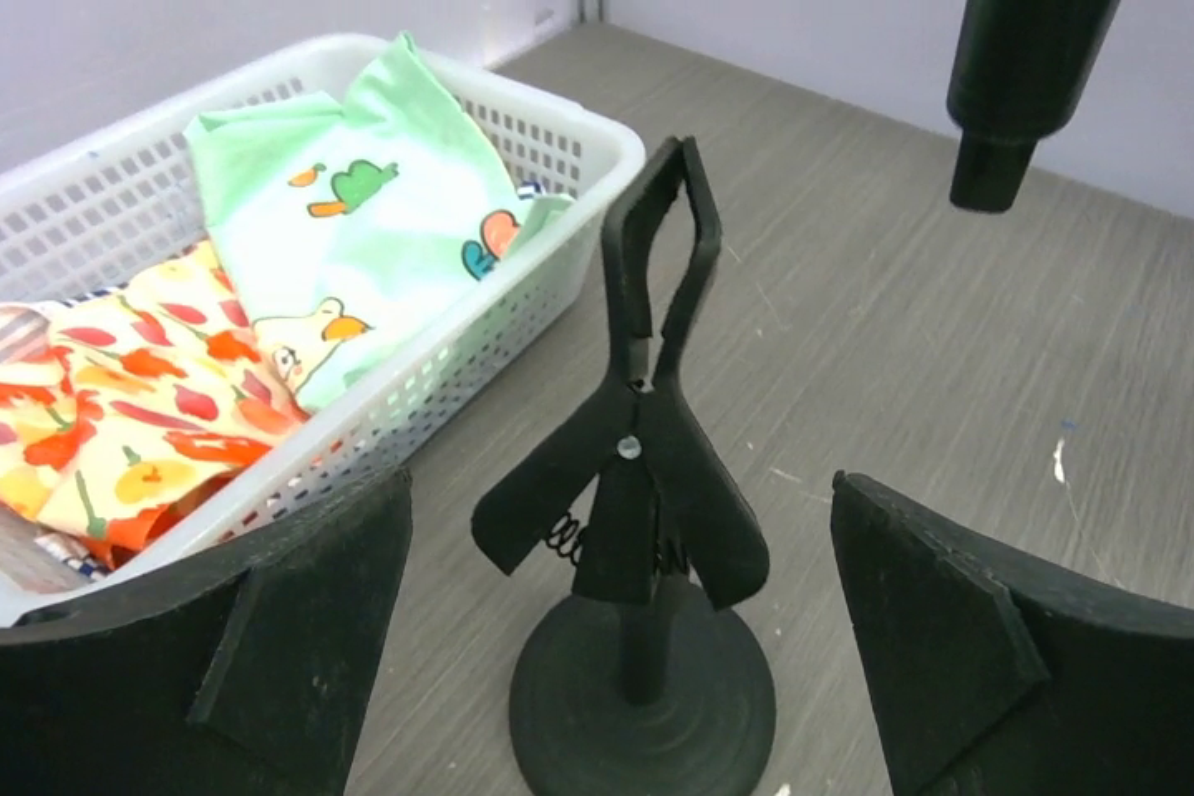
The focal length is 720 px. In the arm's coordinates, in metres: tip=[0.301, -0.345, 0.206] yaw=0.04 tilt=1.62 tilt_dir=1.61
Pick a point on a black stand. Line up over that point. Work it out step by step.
Black stand: pixel (640, 680)
Where the gripper would land: (621, 488)
Offset right in the image ≈ 0.004 m
Offset up in the image ≈ 0.020 m, after correcting for the viewing angle (in raw pixels, the point is below the landing spot)
Image right, in the arm's axes = (cos(yaw), sin(yaw)) = (cos(0.04), sin(0.04)) = (0.999, 0.040)
Image up, in the arm's axes = (-sin(yaw), cos(yaw)) = (-0.040, 0.999)
Move = offset right * image right + offset up * image up = 0.004 * (0.999, 0.040) + 0.020 * (-0.040, 0.999) = (0.003, 0.020) m
Target = tip + move = (0.301, -0.345) + (0.003, 0.020) = (0.304, -0.325) m
Distance to move = sqrt(0.003^2 + 0.020^2) = 0.02022 m
Lined up already (within 0.02 m)? 0.02022 >= 0.02, so no
